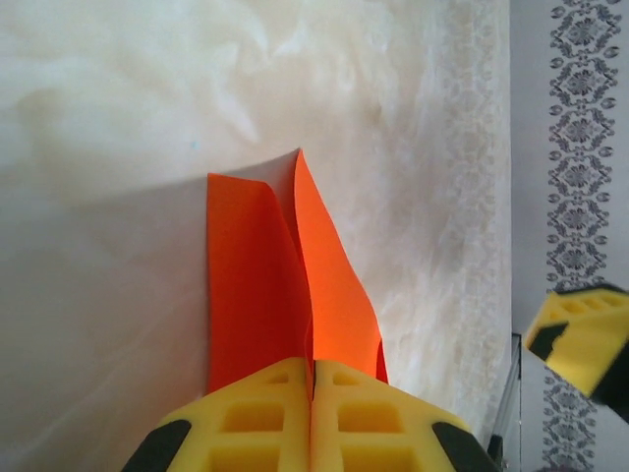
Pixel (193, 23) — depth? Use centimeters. About 9.1 centimeters.
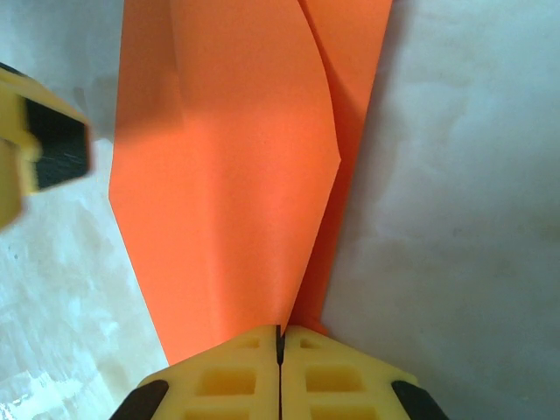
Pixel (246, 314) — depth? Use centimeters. About 9.8 centimeters.
